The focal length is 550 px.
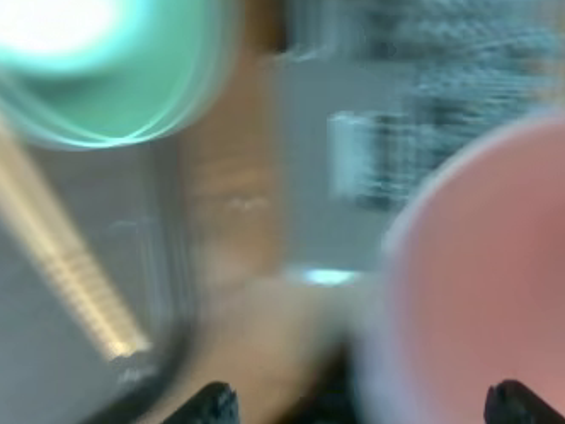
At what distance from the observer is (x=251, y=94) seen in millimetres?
368

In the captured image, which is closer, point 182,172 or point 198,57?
point 198,57

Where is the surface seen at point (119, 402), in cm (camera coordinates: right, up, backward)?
(-8.7, -10.4, -31.4)

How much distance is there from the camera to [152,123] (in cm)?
24.1

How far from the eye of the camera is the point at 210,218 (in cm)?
35.4

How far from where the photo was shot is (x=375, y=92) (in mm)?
351

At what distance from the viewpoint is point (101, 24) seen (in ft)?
0.87

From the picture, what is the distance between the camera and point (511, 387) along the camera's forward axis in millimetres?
84

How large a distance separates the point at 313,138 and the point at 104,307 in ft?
0.54

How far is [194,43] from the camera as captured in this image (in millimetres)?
258

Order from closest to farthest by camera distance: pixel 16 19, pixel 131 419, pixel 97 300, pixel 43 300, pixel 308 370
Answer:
pixel 16 19
pixel 43 300
pixel 97 300
pixel 131 419
pixel 308 370

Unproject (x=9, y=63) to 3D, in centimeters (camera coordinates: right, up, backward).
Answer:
(-10.9, 6.0, -24.0)

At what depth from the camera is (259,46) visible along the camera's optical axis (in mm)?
367

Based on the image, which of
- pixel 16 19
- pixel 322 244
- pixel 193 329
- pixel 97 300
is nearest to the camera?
pixel 16 19

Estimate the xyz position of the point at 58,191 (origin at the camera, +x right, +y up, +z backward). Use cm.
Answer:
(-10.1, 0.9, -26.8)

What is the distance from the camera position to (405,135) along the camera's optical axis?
0.36 meters

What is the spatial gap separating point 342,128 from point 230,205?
0.09 m

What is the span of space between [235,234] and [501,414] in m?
0.30

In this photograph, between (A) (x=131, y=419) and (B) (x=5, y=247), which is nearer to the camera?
(B) (x=5, y=247)

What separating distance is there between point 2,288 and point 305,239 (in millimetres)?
200

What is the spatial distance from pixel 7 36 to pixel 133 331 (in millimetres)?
158

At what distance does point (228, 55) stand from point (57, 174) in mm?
132

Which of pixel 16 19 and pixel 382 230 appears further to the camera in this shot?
pixel 382 230
